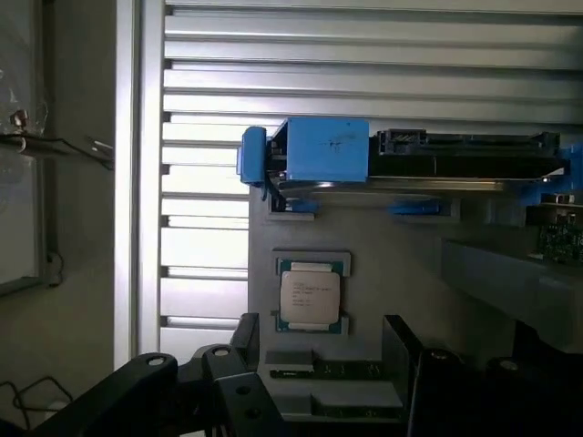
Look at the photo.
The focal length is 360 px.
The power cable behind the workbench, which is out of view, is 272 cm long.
Judging from the image, how far is the grey tray near (400, 238) from the blue-railed hard drive near (455, 164)? Answer: 0.153 m
how about the grey tray near (400, 238), is it farther than 0.4 m from the camera Answer: No
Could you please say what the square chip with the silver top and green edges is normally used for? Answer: Processing data in a computer.
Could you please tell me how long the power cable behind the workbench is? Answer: 272 cm.
What's the camera depth reading for the blue-railed hard drive near (455, 164)? Answer: 0.117 m
what depth is the cpu near (310, 297) at Answer: 0.256 m
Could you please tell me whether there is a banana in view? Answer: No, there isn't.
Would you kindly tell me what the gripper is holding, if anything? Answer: Nothing that can be seen.
